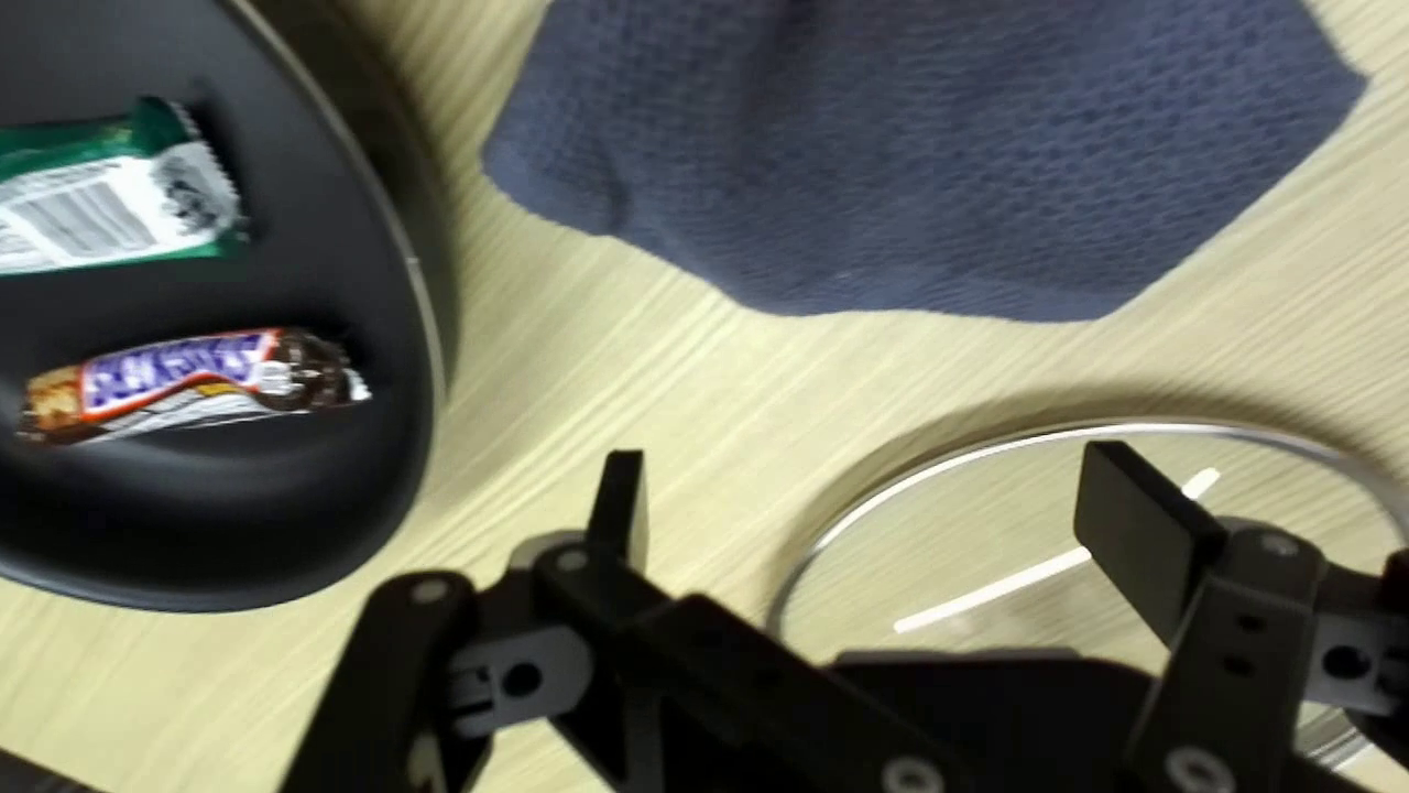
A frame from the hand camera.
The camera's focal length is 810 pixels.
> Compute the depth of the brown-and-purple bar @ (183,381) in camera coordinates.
Somewhere near 290mm.
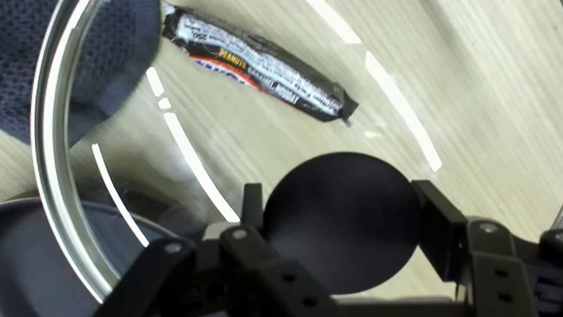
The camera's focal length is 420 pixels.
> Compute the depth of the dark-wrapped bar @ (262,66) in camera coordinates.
Somewhere near 267mm.
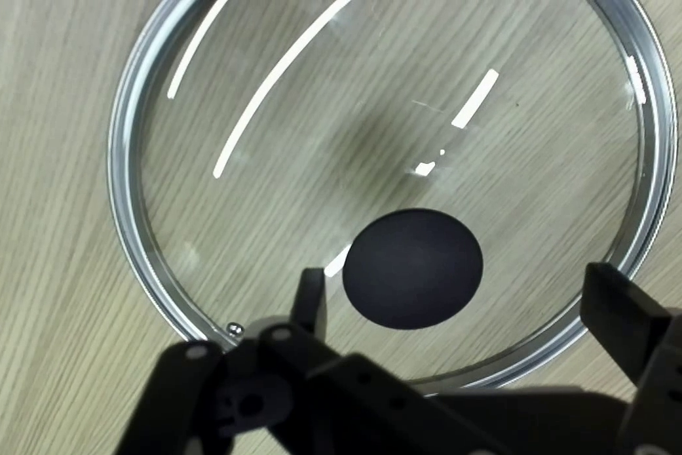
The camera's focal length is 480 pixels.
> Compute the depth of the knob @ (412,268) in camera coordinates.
Somewhere near 193mm.
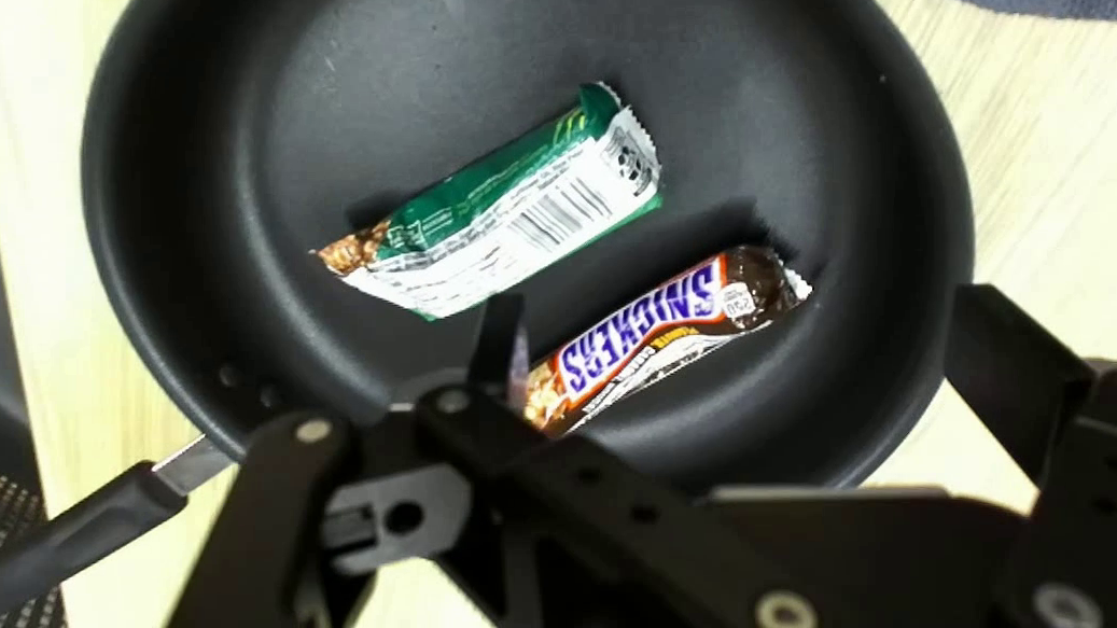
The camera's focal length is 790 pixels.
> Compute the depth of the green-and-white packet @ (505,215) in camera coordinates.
Somewhere near 267mm.
